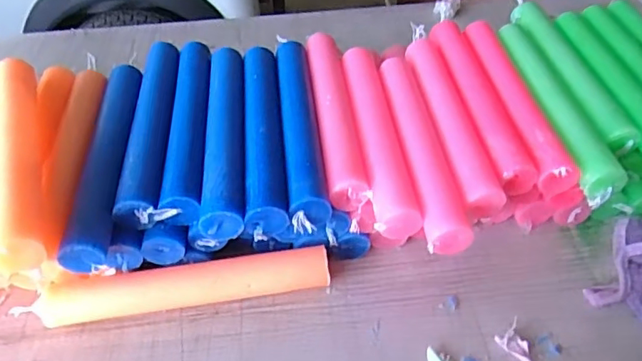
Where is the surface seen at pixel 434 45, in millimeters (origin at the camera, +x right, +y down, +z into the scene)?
(101, -121, 484)

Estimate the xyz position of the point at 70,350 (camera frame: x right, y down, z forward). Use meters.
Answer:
(-0.168, 0.115, 0.365)

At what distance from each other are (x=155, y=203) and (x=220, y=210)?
4.9 cm

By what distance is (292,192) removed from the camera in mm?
368

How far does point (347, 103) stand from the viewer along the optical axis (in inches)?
16.71

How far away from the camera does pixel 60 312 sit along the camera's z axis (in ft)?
1.19

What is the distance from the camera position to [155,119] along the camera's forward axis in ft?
1.38

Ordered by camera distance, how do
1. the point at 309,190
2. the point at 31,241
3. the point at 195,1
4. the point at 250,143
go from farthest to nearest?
1. the point at 195,1
2. the point at 250,143
3. the point at 309,190
4. the point at 31,241

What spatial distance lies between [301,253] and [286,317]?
4.5cm

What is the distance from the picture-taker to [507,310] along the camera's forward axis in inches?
14.77

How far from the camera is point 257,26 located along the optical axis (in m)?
0.66

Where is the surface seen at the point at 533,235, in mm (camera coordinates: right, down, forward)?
(165, 43, 420)

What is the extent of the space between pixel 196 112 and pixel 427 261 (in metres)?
0.21

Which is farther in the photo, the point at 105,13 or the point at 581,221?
the point at 105,13

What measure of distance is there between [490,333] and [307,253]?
0.14 meters

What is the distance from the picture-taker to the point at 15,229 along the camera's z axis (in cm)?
30.5

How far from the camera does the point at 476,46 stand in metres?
0.48

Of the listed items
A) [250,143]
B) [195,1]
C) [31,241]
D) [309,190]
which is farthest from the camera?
[195,1]

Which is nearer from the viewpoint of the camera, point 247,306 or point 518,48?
point 247,306

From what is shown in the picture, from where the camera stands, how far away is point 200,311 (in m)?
0.39

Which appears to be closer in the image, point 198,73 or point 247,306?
point 247,306

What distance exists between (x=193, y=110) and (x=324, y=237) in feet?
0.48

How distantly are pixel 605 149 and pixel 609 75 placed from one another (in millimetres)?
96
